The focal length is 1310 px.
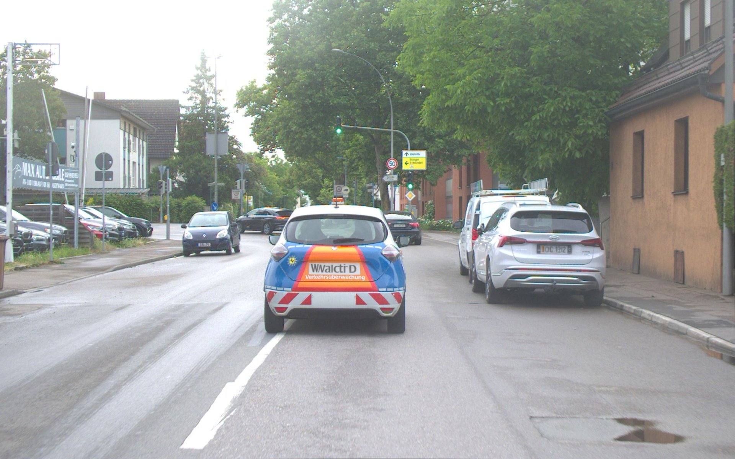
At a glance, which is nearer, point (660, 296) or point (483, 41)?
point (660, 296)

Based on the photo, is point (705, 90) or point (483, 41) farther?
point (483, 41)

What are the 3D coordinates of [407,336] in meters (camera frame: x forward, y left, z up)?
(15.29, -0.50, -1.30)

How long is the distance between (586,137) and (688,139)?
5.34m

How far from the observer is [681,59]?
1185 inches

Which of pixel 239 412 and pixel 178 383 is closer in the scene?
pixel 239 412

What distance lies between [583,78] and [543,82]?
0.98 meters

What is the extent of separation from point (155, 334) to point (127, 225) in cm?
3322

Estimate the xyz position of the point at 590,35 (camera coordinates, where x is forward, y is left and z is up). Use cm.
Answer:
(3289, -566, 472)

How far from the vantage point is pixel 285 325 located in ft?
49.3

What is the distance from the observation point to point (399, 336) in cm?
1529

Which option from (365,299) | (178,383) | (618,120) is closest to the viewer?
(178,383)

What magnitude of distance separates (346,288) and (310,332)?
89 centimetres

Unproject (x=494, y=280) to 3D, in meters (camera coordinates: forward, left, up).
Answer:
(24.29, -2.39, -1.03)

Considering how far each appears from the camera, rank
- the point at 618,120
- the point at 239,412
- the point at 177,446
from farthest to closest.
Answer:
the point at 618,120 > the point at 239,412 > the point at 177,446

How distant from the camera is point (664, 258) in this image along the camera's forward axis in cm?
2763

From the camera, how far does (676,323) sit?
1781 cm

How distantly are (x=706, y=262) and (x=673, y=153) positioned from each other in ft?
11.4

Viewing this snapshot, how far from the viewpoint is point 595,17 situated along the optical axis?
100ft

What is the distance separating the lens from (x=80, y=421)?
31.7ft

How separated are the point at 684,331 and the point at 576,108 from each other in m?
14.4

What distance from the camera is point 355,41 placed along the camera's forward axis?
70746 millimetres

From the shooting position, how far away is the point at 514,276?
21.1 meters
